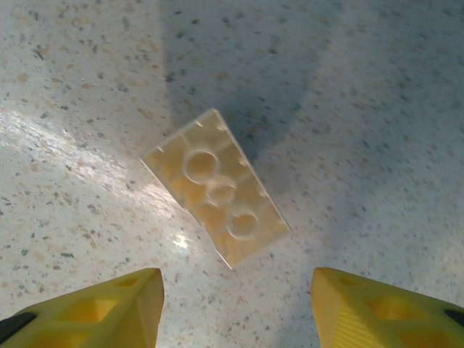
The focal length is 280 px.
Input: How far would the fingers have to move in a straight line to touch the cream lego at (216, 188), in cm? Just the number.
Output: 3.6
